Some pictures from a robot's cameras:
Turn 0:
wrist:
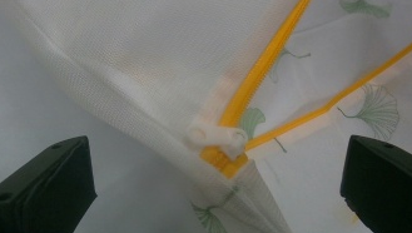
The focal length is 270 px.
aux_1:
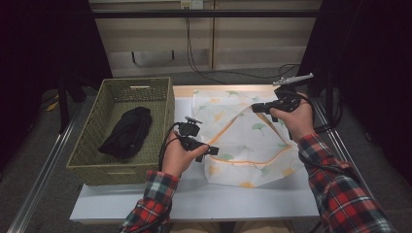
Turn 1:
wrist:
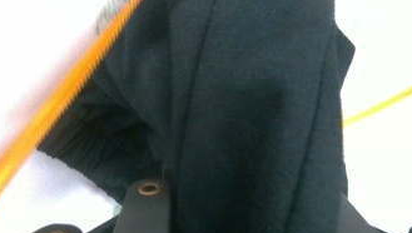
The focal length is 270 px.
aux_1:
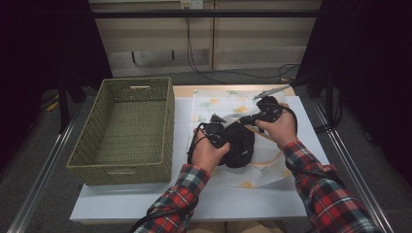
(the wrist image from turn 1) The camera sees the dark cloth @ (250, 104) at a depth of 6.2 cm.
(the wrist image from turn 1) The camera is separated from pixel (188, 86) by 7.1 cm.
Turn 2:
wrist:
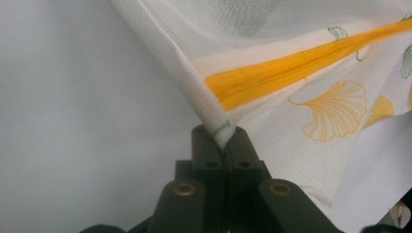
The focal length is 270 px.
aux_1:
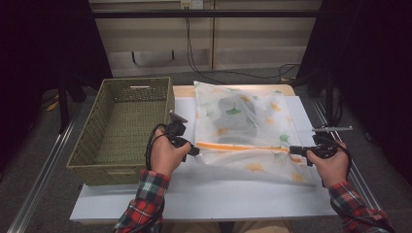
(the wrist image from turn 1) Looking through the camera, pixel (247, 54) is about 6.3 cm away.
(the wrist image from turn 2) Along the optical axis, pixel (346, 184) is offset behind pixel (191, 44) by 10.1 cm.
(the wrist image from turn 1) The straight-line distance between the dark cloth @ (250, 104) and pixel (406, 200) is 23.8 cm.
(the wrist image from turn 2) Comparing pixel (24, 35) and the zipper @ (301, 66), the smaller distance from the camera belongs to pixel (24, 35).
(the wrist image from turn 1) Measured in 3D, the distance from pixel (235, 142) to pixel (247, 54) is 2.0 cm.
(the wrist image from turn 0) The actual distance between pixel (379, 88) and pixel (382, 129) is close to 4.2 cm.
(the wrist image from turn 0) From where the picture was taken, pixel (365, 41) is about 28.4 cm away.
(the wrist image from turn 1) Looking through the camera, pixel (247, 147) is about 6.3 cm away.
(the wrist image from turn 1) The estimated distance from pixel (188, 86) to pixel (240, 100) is 1.6 cm.
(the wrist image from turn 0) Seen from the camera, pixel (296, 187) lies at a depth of 19.5 cm.
